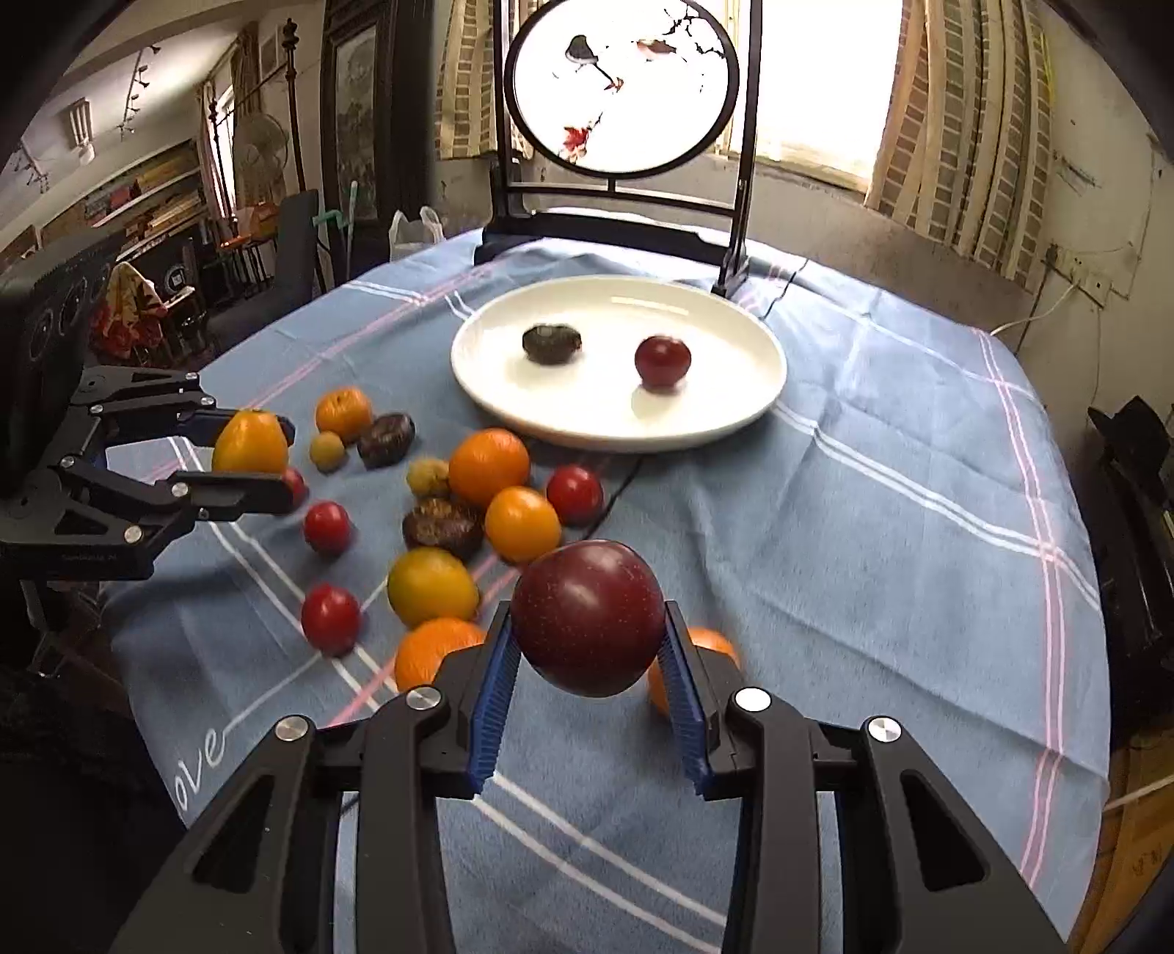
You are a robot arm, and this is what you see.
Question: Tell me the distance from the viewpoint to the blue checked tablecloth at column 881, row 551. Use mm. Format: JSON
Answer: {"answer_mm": 227}

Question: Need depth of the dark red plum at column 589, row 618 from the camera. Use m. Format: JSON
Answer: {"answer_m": 0.10}

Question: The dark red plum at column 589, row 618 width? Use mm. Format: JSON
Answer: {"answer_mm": 37}

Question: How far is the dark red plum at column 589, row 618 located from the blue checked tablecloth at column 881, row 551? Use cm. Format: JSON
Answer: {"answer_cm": 22}

